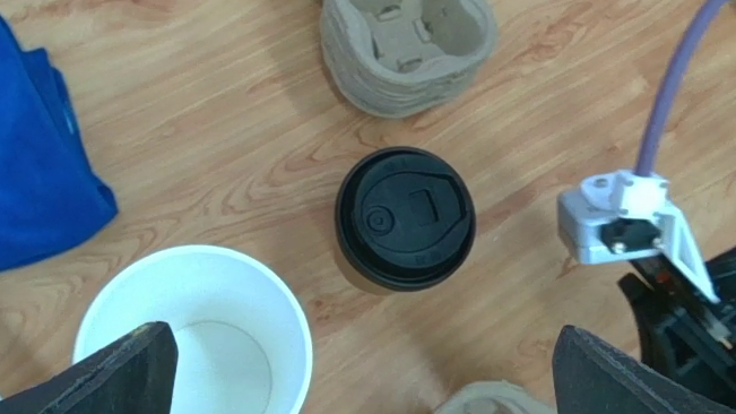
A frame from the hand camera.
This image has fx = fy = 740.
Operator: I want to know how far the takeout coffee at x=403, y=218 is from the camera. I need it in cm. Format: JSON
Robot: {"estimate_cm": 43.9}
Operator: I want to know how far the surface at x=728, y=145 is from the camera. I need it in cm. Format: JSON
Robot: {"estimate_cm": 63.1}
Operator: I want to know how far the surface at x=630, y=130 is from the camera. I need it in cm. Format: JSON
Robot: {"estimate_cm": 61.6}
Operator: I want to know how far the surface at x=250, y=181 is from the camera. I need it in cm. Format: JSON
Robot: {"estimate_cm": 53.7}
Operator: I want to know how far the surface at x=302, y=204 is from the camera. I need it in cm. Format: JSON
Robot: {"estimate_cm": 54.0}
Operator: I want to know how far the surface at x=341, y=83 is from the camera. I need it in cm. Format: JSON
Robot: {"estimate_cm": 51.9}
